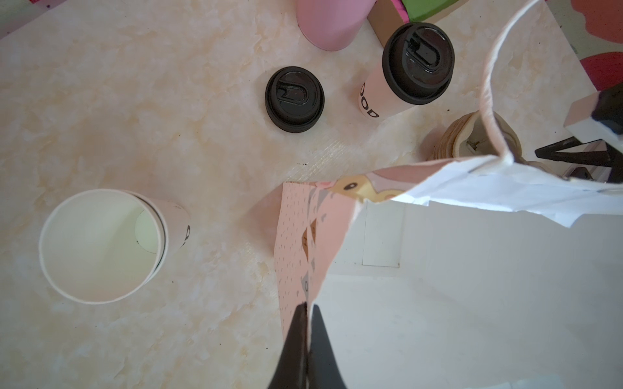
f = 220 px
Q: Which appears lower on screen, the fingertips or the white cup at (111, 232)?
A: In the shot, the fingertips appear lower than the white cup at (111, 232).
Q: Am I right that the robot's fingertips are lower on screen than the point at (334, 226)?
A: Yes.
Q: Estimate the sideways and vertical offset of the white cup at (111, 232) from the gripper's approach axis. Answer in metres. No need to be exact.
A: To center the white cup at (111, 232) on the tool axis, the gripper moves 0.21 metres left and 0.06 metres down.
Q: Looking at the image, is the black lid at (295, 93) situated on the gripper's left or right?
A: I'm going with left.
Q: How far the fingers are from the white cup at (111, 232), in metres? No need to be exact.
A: The fingertips are 0.26 metres from the white cup at (111, 232).
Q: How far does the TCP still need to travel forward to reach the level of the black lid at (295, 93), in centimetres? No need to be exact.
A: The black lid at (295, 93): 28 centimetres.
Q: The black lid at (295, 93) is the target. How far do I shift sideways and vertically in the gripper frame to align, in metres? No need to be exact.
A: To line the gripper up with the black lid at (295, 93) in its own frame, it should move 0.02 metres left and 0.06 metres up.
